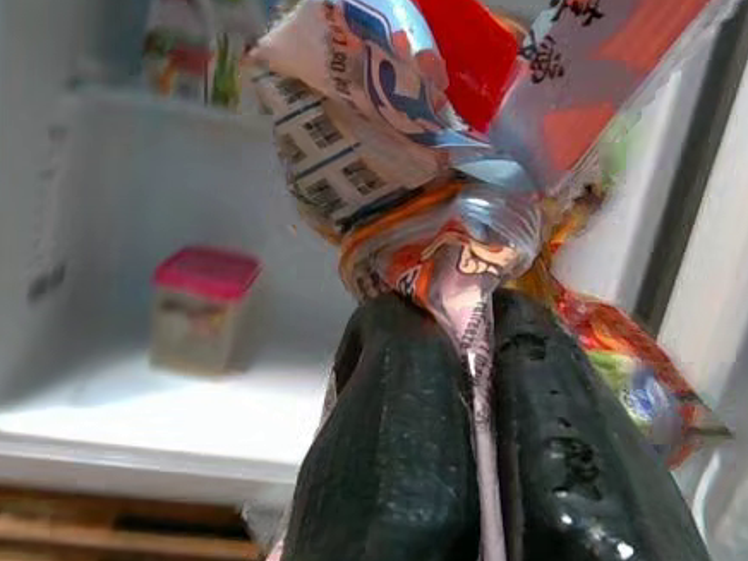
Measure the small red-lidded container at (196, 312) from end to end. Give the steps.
Actual size ≈ 9.2 cm
Opposite edges: (182, 372), (213, 247)
Size in pixels = sqrt((213 - 182)^2 + (372 - 247)^2) = 129 px
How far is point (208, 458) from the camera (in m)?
0.390
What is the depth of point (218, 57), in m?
0.448
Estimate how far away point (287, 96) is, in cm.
9.9
